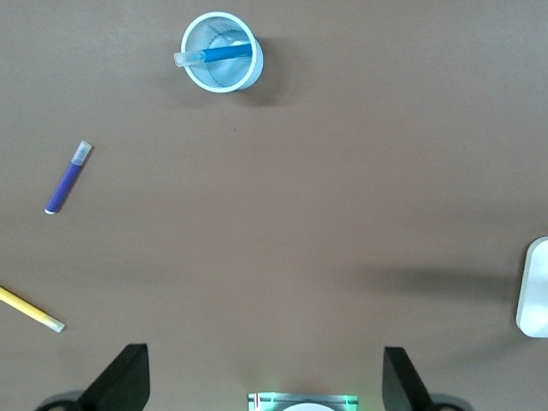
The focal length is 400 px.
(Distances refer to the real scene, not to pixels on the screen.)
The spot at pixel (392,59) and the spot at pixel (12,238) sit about 65.9 centimetres from each other.
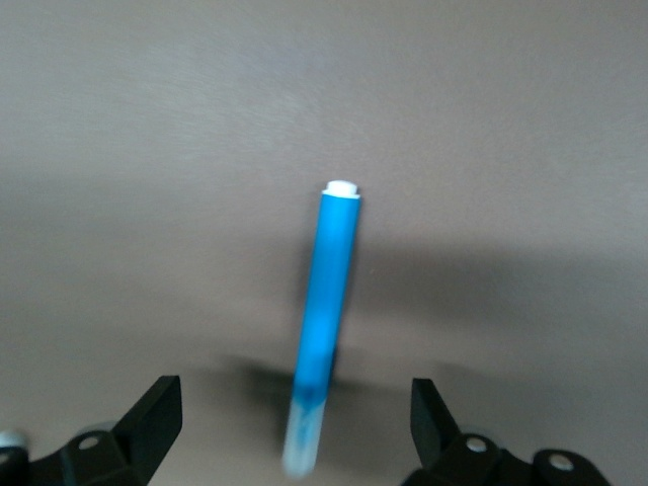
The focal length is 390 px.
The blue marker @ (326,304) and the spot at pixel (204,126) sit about 9.4 centimetres from each other.
